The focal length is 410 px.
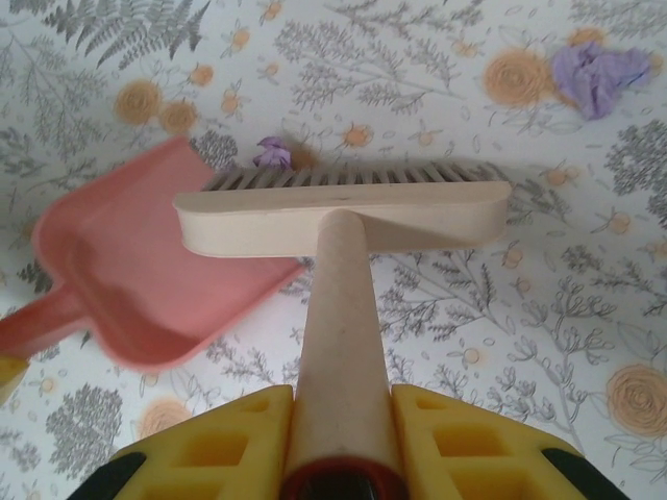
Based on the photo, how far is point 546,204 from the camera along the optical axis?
0.264 metres

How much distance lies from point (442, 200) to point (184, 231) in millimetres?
115

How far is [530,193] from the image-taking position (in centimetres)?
26.7

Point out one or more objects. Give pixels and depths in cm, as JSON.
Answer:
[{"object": "wooden brush", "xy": [344, 214], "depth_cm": 16.8}, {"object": "small lilac paper scrap", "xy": [273, 153], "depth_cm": 29.0}]

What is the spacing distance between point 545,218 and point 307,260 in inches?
6.22

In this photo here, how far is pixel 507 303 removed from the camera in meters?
0.254

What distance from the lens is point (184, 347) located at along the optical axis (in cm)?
26.0

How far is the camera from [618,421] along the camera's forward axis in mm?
231

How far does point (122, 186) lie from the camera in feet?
0.963

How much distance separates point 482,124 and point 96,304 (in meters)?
0.283

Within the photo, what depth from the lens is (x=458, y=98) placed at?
0.289m

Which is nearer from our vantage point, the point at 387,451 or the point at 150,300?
the point at 387,451

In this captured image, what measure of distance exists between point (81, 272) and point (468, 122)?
0.933 feet

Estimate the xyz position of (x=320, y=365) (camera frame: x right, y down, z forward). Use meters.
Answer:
(-0.004, 0.026, 0.090)

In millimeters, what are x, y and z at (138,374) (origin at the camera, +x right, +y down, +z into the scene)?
(-137, 86, 278)

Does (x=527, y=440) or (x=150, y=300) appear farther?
(x=150, y=300)

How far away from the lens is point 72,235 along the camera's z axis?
0.914 feet

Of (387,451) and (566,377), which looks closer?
(387,451)
